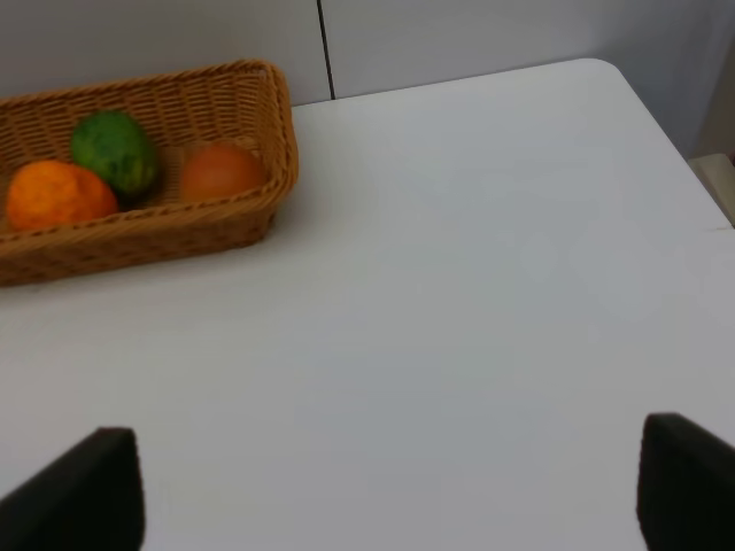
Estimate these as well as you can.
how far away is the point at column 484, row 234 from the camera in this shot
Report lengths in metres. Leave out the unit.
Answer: 0.531
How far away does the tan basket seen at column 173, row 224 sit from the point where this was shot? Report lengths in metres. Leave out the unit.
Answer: 0.480
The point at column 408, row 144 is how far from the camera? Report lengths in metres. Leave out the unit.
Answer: 0.623
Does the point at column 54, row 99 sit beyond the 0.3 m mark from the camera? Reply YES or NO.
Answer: YES.
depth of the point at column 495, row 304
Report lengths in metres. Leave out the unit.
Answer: 0.480
